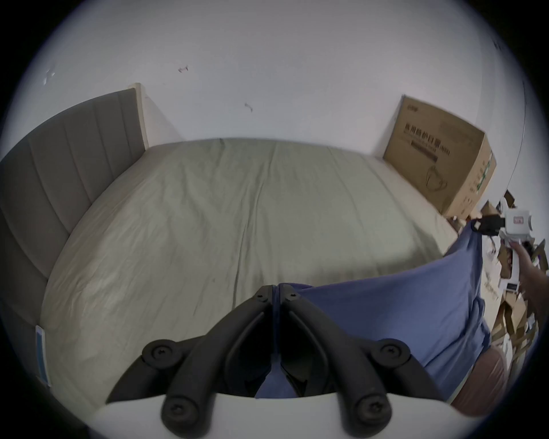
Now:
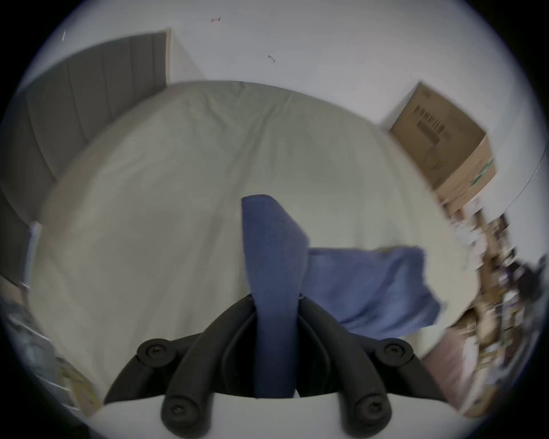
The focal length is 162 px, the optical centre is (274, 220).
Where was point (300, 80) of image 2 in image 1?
[283, 126]
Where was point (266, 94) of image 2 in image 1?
[248, 153]
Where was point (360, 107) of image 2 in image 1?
[350, 141]
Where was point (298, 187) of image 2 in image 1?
hidden
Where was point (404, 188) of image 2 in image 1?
[417, 236]
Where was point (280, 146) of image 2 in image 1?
[275, 244]
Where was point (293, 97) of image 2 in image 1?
[279, 149]
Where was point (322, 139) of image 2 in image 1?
[322, 209]
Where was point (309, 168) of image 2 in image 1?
[313, 269]
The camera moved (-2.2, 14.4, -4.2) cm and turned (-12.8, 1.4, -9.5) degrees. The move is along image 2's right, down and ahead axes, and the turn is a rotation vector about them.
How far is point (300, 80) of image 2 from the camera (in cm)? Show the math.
Same point in image 1: (283, 126)
Lens distortion: too large to triangulate
Estimated depth ≈ 68.2 cm
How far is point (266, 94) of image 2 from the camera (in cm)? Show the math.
Same point in image 1: (248, 153)
Lens distortion: too large to triangulate
Estimated depth ≈ 56.8 cm
